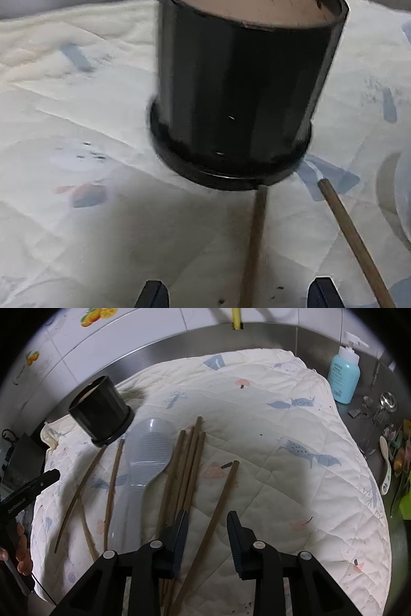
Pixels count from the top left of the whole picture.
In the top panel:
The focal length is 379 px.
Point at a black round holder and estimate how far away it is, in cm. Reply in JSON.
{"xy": [246, 77], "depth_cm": 17.2}
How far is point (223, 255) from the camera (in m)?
0.203
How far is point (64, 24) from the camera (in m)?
0.258
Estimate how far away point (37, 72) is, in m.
0.268
